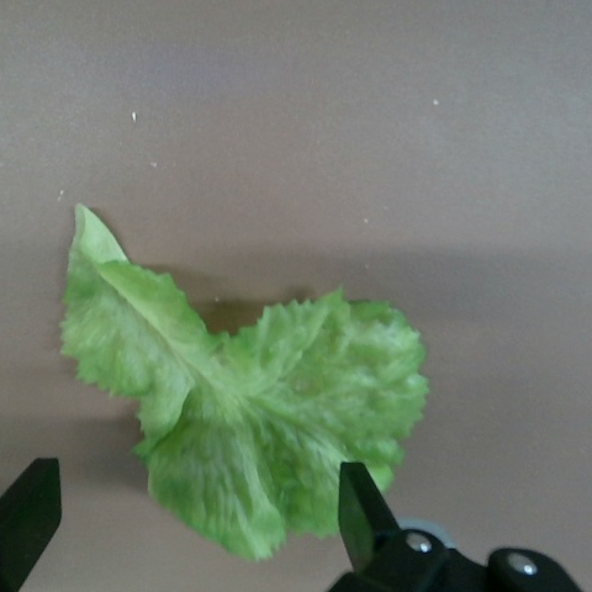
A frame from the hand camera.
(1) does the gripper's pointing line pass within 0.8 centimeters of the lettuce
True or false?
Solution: False
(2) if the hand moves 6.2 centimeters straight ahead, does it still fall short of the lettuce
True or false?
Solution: False
